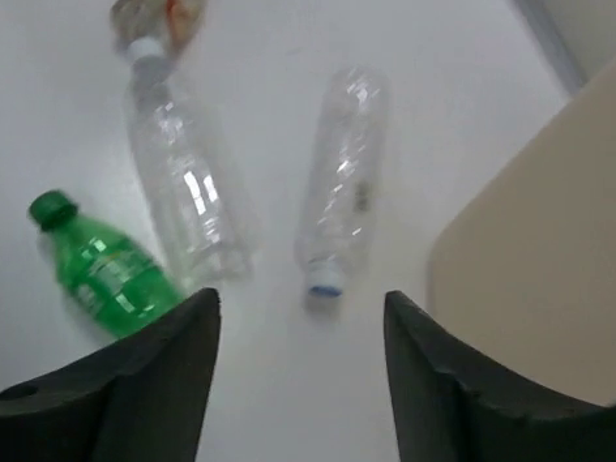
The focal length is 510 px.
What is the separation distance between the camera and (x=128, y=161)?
440 mm

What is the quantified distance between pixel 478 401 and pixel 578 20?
69.3cm

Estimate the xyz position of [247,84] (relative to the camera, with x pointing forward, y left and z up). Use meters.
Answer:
(0.499, 0.059, 0.142)

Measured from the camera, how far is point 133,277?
0.348m

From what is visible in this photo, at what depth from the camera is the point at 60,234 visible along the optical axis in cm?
36.8

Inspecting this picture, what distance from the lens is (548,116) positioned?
1.881 feet

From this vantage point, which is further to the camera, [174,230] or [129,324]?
[174,230]

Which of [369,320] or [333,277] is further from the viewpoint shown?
[369,320]

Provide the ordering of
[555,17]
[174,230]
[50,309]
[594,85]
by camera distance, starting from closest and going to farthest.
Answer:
1. [594,85]
2. [50,309]
3. [174,230]
4. [555,17]

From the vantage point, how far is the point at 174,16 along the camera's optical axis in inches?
18.48

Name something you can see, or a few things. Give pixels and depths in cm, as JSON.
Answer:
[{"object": "bin", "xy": [582, 227], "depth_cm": 26.4}, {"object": "white tabletop", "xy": [7, 97], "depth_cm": 43.8}, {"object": "green bottle", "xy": [106, 269], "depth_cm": 34.4}]

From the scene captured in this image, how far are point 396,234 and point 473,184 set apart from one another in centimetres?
10.8

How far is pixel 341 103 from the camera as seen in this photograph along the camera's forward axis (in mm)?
513

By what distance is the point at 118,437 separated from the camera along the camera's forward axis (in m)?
0.076

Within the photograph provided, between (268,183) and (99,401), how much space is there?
0.395 m

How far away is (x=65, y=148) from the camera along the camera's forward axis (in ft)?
1.418

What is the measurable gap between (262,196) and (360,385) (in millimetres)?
182

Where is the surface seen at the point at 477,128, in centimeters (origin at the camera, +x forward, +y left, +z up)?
(54.3, -18.1, 10.9)
